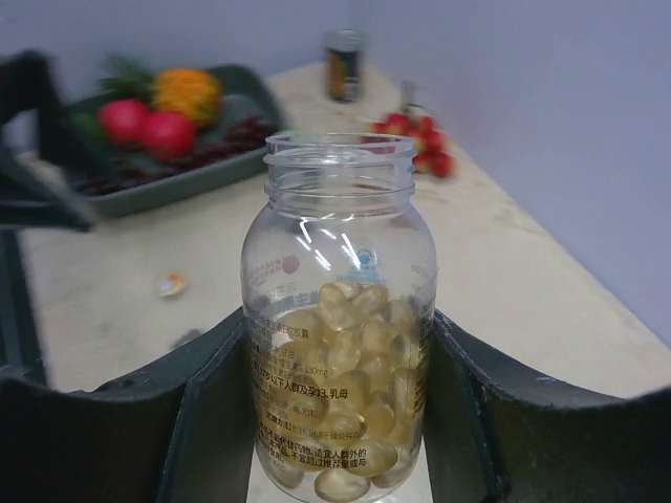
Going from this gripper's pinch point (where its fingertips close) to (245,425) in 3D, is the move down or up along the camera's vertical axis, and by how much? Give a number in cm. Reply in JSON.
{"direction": "down", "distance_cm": 2.7}

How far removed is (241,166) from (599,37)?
492 mm

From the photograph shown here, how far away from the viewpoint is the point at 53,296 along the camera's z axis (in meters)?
0.558

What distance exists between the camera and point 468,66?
2.117ft

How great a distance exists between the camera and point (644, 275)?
53.2cm

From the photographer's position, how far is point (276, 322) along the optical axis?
95 mm

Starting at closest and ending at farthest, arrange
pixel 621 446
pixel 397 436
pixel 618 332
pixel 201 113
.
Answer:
pixel 621 446
pixel 397 436
pixel 618 332
pixel 201 113

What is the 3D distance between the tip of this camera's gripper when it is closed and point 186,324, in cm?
44.8

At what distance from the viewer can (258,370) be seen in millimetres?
105

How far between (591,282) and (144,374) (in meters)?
0.649

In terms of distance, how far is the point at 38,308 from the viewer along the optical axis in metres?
0.547

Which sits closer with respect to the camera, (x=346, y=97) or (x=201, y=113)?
(x=201, y=113)

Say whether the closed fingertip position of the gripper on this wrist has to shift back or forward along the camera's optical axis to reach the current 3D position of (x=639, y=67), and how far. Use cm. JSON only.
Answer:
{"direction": "forward", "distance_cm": 28.6}

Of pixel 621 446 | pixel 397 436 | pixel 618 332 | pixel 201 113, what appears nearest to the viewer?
pixel 621 446

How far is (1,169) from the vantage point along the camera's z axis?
299 mm

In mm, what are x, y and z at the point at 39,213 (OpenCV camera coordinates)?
(-246, -36, 329)

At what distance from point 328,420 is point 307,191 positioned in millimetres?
53

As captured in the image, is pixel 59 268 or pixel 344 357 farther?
pixel 59 268

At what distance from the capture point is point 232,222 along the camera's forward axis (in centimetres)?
63.5

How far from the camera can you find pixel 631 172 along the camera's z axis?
490mm

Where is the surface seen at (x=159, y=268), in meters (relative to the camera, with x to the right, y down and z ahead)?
(-0.263, 0.016, 0.586)

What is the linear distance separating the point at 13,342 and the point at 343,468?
0.606 meters

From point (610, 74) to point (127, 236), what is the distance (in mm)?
670

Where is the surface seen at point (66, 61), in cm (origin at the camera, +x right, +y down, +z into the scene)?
(-45.3, -32.1, 66.6)

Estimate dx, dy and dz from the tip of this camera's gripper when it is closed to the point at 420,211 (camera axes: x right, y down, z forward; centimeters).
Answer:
(12.4, -9.2, 50.7)

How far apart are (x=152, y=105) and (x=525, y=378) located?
0.752 metres
